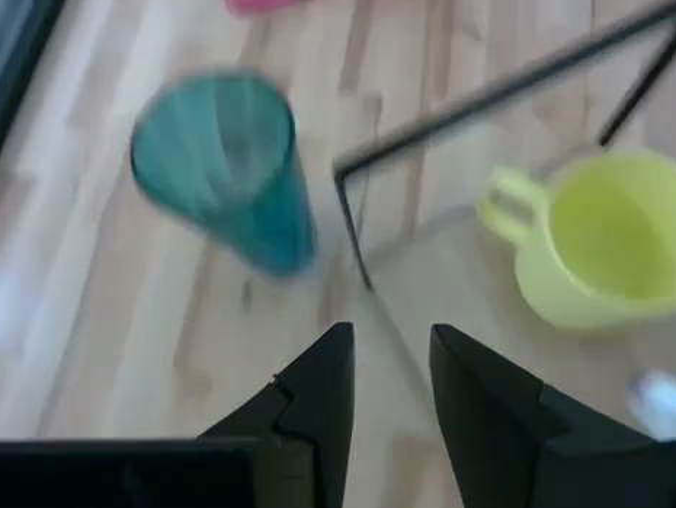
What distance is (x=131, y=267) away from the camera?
1.331 feet

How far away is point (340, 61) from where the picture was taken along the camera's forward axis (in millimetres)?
450

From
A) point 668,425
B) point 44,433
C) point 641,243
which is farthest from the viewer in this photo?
point 44,433

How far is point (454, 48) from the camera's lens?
1.443ft

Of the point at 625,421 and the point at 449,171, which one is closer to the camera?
the point at 625,421

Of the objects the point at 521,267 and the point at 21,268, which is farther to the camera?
the point at 21,268

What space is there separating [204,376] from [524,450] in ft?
1.114

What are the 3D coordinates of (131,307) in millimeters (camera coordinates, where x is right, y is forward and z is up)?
(-171, 393, -45)

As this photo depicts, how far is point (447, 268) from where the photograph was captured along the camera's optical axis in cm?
32.6

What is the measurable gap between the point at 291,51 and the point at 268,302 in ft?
0.817

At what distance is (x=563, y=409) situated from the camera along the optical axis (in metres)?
0.064

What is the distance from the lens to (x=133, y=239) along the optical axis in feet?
1.358

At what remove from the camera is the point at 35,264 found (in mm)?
418

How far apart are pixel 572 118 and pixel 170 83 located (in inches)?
14.74

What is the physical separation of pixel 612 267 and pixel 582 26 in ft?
0.855

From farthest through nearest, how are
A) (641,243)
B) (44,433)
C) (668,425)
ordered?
(44,433) → (641,243) → (668,425)

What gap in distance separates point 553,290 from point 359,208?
0.183 meters

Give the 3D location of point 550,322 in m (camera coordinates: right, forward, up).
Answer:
(0.135, 0.294, -0.043)

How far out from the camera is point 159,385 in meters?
0.369

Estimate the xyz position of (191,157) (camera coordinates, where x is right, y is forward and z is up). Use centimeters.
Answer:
(-8.9, 29.0, 5.9)

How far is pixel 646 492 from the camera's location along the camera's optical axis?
38mm

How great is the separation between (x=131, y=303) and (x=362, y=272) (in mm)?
195
